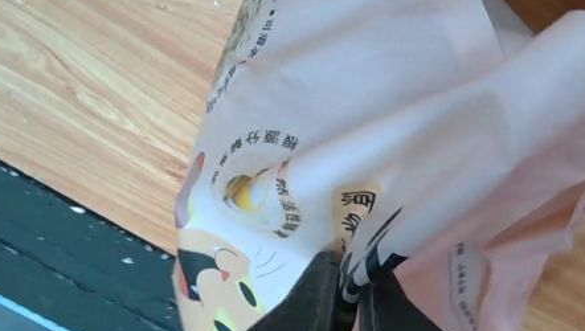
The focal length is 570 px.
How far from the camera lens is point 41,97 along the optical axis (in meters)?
0.320

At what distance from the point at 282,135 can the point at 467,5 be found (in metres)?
0.054

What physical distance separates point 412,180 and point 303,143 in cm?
3.7

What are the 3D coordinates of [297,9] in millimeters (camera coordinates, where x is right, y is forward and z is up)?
(2, 165, 44)

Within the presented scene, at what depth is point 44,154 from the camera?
34.2cm

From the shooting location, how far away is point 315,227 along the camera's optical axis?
0.125 meters

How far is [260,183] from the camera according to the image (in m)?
0.131

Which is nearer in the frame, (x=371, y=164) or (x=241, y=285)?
(x=371, y=164)

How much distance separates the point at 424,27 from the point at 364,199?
0.048 meters

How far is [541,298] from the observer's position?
296mm

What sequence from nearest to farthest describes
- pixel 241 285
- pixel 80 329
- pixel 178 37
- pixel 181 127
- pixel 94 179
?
1. pixel 241 285
2. pixel 178 37
3. pixel 181 127
4. pixel 94 179
5. pixel 80 329

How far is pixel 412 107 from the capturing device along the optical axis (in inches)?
4.34

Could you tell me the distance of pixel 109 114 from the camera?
31.3 cm

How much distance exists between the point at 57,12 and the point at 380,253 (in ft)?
0.792

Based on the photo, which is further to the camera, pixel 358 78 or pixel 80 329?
pixel 80 329

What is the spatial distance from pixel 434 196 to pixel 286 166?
0.121 ft

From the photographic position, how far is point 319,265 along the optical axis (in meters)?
0.125

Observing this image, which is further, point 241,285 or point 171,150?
point 171,150

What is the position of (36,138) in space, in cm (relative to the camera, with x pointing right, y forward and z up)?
(-14.4, 33.7, 1.5)

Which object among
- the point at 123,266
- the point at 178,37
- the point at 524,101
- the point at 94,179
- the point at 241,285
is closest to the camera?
the point at 524,101

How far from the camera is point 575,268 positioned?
27.9 centimetres

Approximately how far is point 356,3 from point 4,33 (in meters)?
0.224

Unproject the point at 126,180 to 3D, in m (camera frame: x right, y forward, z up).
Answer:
(-0.094, 0.335, -0.009)
